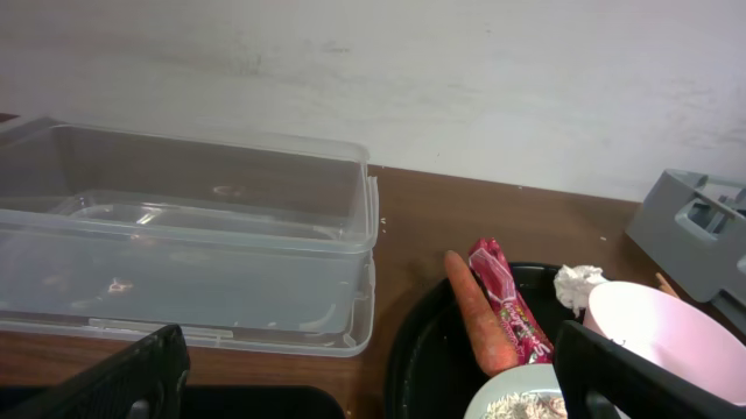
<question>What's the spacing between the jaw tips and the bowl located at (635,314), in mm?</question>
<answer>360mm.</answer>
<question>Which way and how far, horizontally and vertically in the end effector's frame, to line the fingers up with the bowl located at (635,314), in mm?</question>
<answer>245mm right, 169mm down.</answer>
